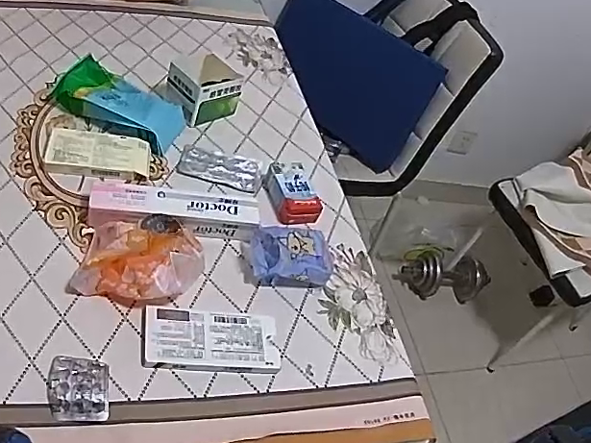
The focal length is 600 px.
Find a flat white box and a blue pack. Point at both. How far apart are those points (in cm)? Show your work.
Flat white box: at (209, 341), depth ≈ 59.5 cm
Blue pack: at (291, 257), depth ≈ 70.4 cm
Difference across the image ≈ 12.1 cm
Depth difference = 70.4 - 59.5 = 10.9 cm
Straight-line distance = sqrt(difference across the image^2 + depth difference^2) = sqrt(12.1^2 + 10.9^2) = 16.3 cm
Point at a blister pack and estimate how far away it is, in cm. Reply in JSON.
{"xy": [80, 389], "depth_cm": 51.0}
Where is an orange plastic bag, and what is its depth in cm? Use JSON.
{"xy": [137, 264], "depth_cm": 61.8}
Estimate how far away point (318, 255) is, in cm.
72.1
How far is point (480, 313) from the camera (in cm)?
179.2
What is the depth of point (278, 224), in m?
0.75
